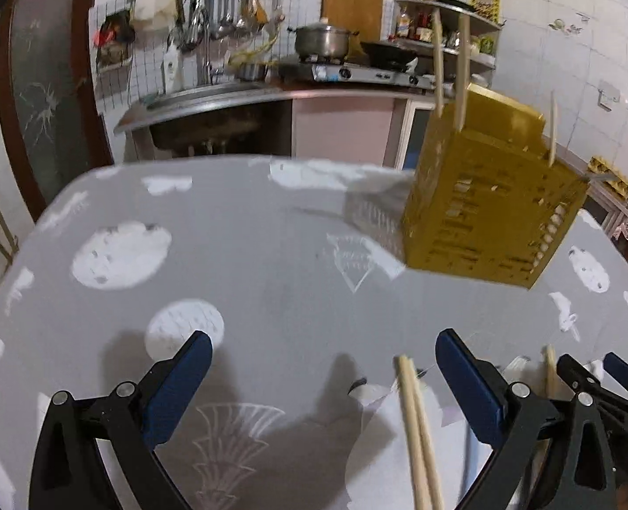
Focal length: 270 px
Camera-wise, the pot @ (322, 42) or the grey patterned table @ (256, 249), which is closer? -> grey patterned table
Estimate the distance from the camera to the point at (417, 144). Measure in cm. A rough figure will do. Just the number. -> 131
Which is farther from the spot the photo was taken from, the yellow slotted utensil holder @ (489, 205) or the point at (294, 25)? -> point at (294, 25)
Using depth, how far is the grey patterned table @ (256, 249) from the pot @ (322, 42), in cm? A rough figure will do. Just the number. -> 111
Tell me: the point at (393, 368) or the point at (238, 247), which is nearer the camera? -> point at (393, 368)
At what distance from the camera does the point at (289, 93) appear, in cm? A rough figure will do. Just the number. -> 82
please estimate depth for the point at (214, 245)
Measure in cm. A rough figure will do. Just the number. -> 24
Depth to the point at (471, 166), please. Measure in cm. A rough figure will do. Just the number. -> 16
